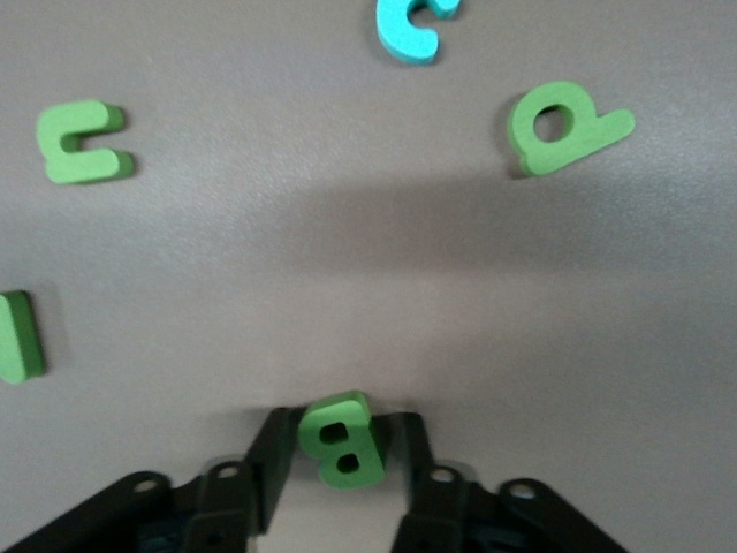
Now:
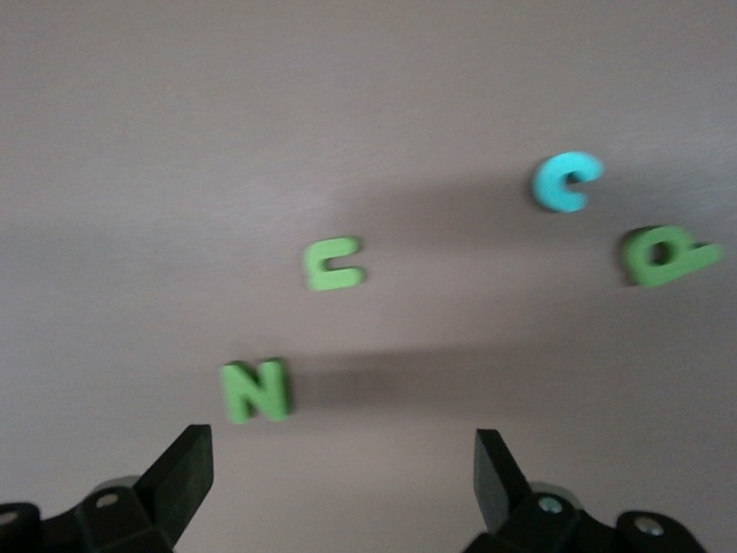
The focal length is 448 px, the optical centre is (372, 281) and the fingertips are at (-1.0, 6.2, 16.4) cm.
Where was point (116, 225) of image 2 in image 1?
out of view
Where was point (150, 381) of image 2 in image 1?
out of view
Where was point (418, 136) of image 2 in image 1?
out of view
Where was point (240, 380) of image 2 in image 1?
out of view
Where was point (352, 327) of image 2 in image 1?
[120, 241]
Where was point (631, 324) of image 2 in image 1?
[520, 234]
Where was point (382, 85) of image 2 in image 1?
out of view
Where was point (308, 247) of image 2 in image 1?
[43, 113]
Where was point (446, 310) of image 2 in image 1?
[255, 215]
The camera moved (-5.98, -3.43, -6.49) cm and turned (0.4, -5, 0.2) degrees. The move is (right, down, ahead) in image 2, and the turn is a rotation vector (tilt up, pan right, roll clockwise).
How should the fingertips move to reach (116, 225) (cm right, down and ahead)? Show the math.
Match in image 1: out of view, so can't triangulate
Depth ≈ 22.0 cm
Right of the camera = (x - centre x) · depth / focal length = (116 - 372) · 22.0 / 448 = -12.6 cm
Down from the camera = (y - centre y) · depth / focal length = (225 - 281) · 22.0 / 448 = -2.8 cm
Offset = (right, down, depth) - fingertips = (-12.6, -2.8, 22.0) - (-1.0, 6.2, 16.4) = (-11.6, -9.0, 5.6) cm
Between the fingers? no
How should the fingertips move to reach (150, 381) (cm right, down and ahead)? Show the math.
Match in image 1: out of view, so can't triangulate
Depth ≈ 23.2 cm
Right of the camera ≈ -11.6 cm
Down from the camera ≈ 5.3 cm
Offset = (right, down, depth) - fingertips = (-11.6, 5.3, 23.2) - (-1.0, 6.2, 16.4) = (-10.6, -0.9, 6.8) cm
Between the fingers? no
